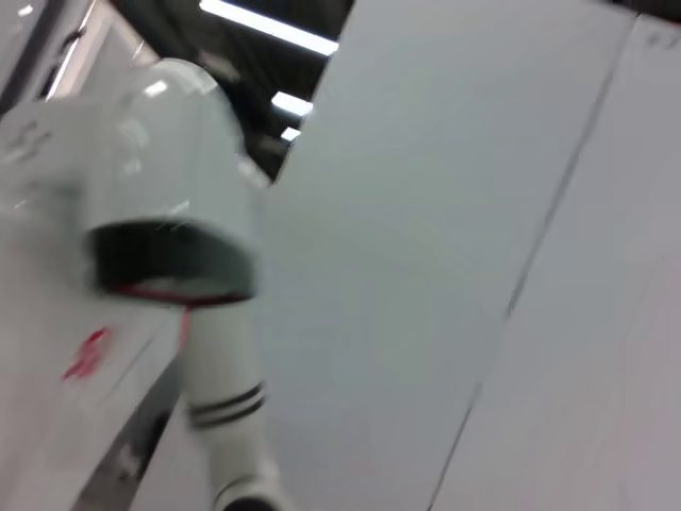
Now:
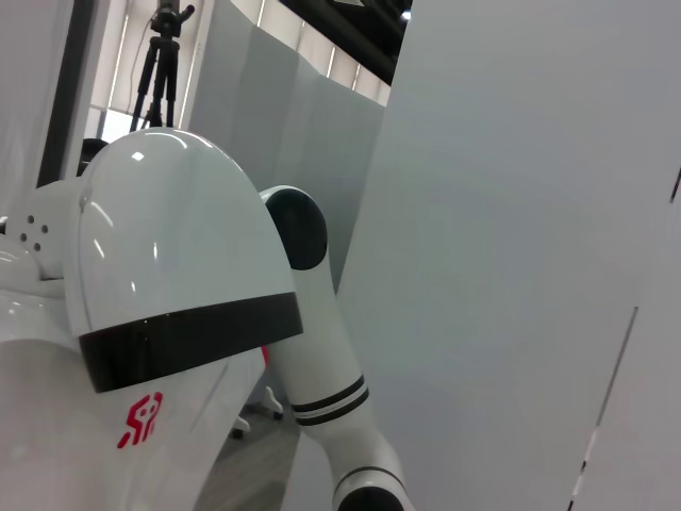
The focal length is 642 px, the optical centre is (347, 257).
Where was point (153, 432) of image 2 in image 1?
[91, 375]
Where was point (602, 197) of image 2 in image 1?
[468, 265]
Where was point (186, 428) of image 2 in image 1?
[110, 387]
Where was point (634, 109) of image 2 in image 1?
[501, 194]
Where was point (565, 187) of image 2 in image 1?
[438, 252]
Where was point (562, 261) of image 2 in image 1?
[428, 317]
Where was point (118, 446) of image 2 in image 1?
[65, 375]
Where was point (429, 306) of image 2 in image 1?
[302, 347]
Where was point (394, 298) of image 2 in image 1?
[268, 336]
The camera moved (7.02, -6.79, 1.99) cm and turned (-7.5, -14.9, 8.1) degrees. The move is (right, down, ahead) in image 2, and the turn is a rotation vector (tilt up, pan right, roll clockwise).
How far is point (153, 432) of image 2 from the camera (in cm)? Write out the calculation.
Match in image 1: (91, 375)
Lens distortion: small
Without the rotation = (91, 375) rotated by (7.5, 14.9, -8.1) degrees = (284, 306)
Shift in x = 284 - 153 = 131 px
Pixels from centre = 284 - 347 = -63 px
Depth = (focal length * move right - pixels from centre * move ahead) / shift = (642 * 7.02 - (-63) * 1.99) / 131 = (4506.84 - (-125.37)) / 131 = 4632.21 / 131 = 35.4 cm
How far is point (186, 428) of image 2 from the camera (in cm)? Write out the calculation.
Match in image 1: (110, 387)
Lens distortion: small
Without the rotation = (110, 387) rotated by (7.5, 14.9, -8.1) degrees = (302, 315)
Shift in x = 302 - 186 = 116 px
Pixels from centre = 302 - 347 = -45 px
Depth = (focal length * move right - pixels from centre * move ahead) / shift = (642 * 7.02 - (-45) * 1.99) / 116 = (4506.84 - (-89.55)) / 116 = 4596.39 / 116 = 39.6 cm
